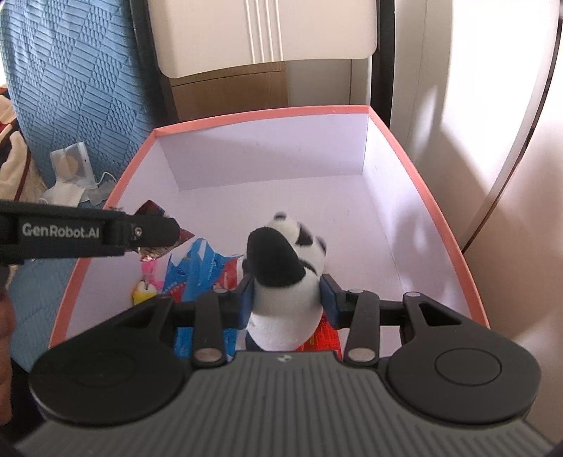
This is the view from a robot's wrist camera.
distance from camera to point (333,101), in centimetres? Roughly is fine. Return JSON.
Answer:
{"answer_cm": 120}
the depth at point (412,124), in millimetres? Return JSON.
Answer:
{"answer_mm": 495}
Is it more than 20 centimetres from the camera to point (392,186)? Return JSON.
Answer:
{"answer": true}
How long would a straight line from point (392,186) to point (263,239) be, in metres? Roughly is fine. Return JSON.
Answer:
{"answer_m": 0.19}
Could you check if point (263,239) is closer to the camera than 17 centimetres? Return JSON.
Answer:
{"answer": true}
